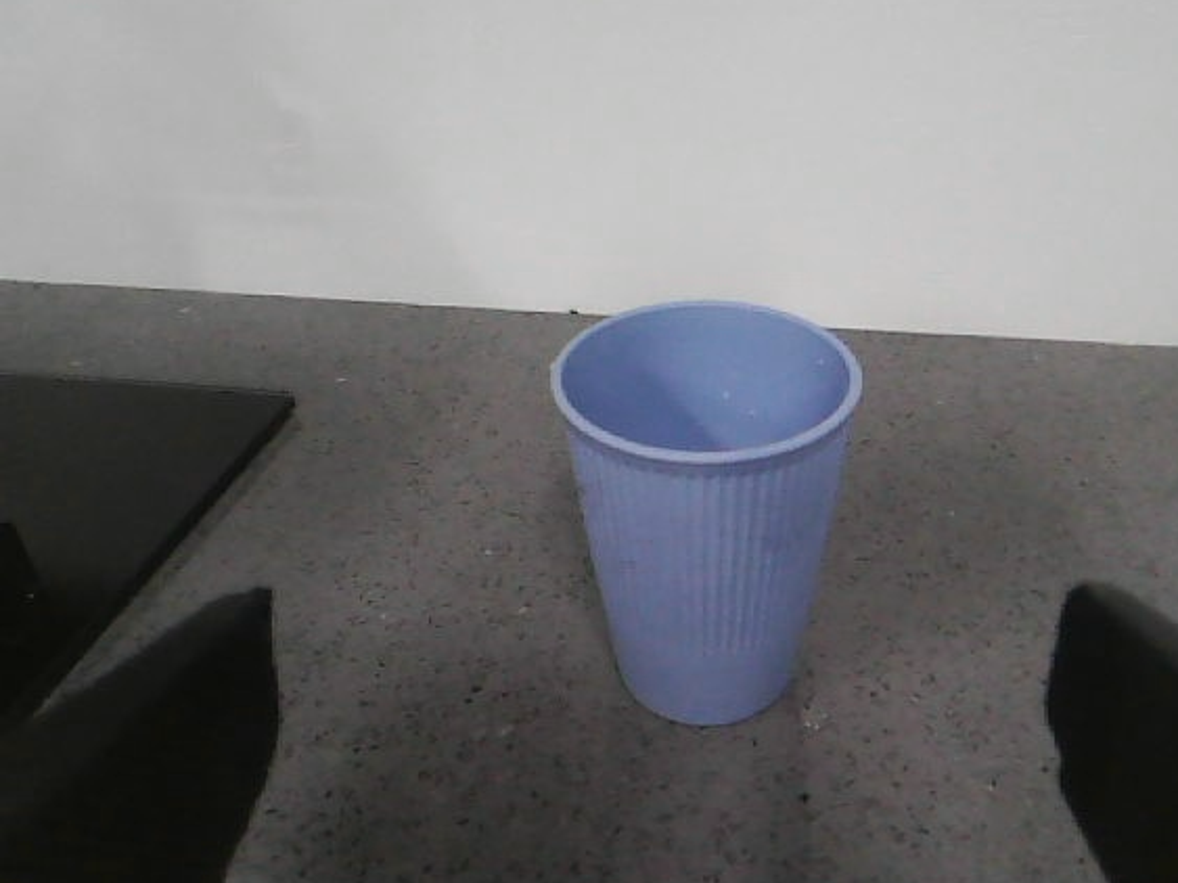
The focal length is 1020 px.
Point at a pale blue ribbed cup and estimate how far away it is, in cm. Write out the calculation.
Location: (708, 411)
Opposite edges: (687, 301), (780, 690)
Apparent size = √((780 - 687)² + (690 - 301)²) = 400 px
Actual size ≈ 11.9 cm
Distance from the camera = focal length · actual size / apparent size = 1020 · 11.9 / 400 = 30.3 cm
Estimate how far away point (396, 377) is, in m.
0.480
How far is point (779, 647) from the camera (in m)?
0.293
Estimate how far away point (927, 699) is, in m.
0.312
